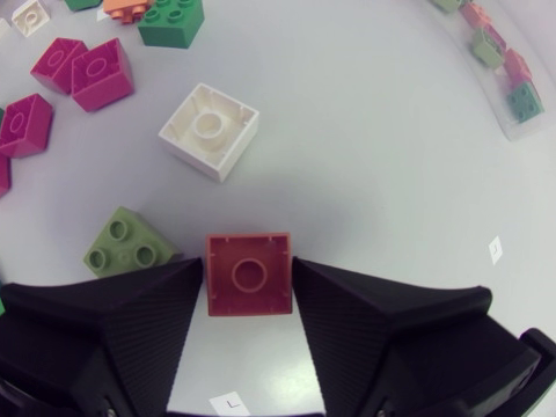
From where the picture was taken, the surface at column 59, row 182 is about 4.3 inches away.
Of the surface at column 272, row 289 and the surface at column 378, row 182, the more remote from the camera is the surface at column 378, row 182.
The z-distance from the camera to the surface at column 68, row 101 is 4.6 inches.
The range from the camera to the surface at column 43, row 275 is 3.9 inches.
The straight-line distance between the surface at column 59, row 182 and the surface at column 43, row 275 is 2.1 inches.
